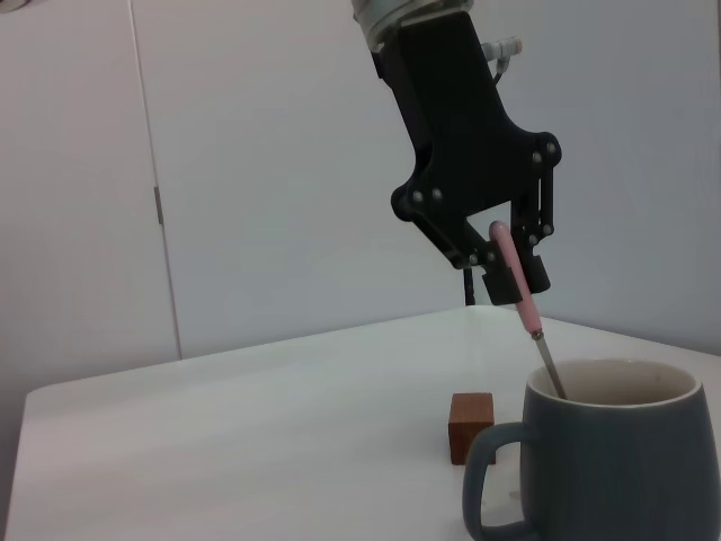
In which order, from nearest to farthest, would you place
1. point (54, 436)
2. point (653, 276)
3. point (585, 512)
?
1. point (585, 512)
2. point (54, 436)
3. point (653, 276)

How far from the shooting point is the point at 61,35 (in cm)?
73.2

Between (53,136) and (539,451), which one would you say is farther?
(53,136)

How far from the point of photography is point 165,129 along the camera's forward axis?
785 mm

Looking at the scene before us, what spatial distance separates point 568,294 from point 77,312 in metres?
0.57

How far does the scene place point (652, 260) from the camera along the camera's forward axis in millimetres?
718

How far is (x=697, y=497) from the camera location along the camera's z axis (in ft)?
1.00

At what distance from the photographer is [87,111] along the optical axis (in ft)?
2.46

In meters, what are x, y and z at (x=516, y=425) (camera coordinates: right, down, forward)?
(0.070, 0.073, 0.325)

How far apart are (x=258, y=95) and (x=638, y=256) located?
472 mm

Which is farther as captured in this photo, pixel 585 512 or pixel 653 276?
pixel 653 276

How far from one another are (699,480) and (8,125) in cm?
71.3

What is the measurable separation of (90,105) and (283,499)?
520 millimetres

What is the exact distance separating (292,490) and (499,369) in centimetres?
29.5

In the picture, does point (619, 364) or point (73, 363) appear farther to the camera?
point (73, 363)

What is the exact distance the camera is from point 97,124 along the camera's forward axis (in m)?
0.76

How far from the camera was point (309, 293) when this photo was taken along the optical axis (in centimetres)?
88.1

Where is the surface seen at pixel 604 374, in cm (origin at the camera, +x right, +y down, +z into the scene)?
(12.6, 5.5, 36.6)

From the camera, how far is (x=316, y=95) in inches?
33.51

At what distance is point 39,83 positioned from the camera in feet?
2.39

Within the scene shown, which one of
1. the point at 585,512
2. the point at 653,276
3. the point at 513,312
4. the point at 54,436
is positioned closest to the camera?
the point at 585,512

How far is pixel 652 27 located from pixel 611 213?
0.635 feet

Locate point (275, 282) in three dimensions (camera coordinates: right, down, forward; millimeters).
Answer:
(-117, 13, 861)
